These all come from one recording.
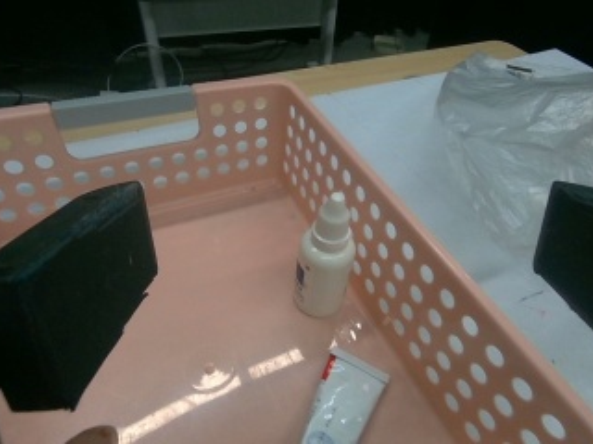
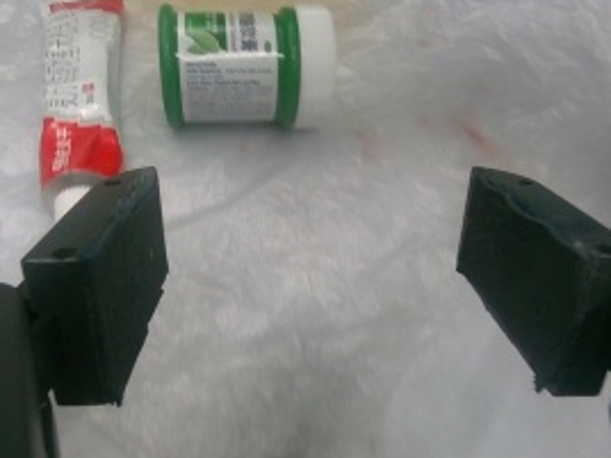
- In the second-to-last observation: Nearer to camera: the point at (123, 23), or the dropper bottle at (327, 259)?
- the dropper bottle at (327, 259)
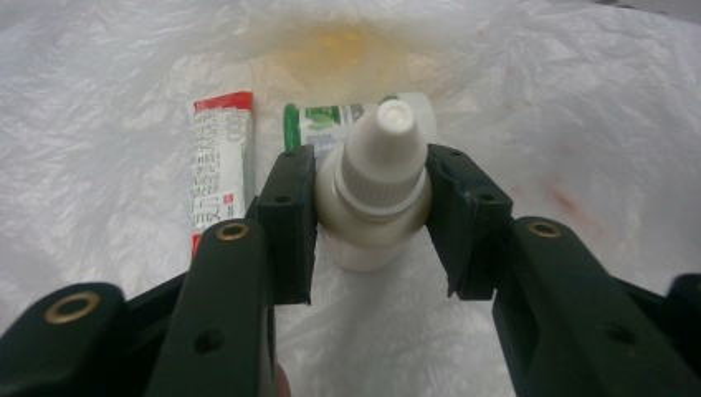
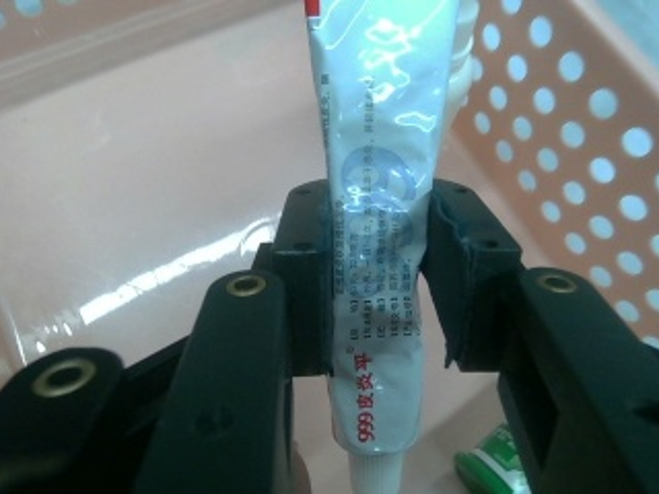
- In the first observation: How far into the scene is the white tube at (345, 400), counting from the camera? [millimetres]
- 198 mm
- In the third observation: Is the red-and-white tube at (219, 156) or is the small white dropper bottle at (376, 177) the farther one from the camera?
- the red-and-white tube
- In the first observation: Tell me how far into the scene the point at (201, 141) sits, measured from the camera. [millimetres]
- 278 mm
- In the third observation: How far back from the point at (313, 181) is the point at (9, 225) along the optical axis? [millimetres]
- 38 mm
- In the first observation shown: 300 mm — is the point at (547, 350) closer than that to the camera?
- yep
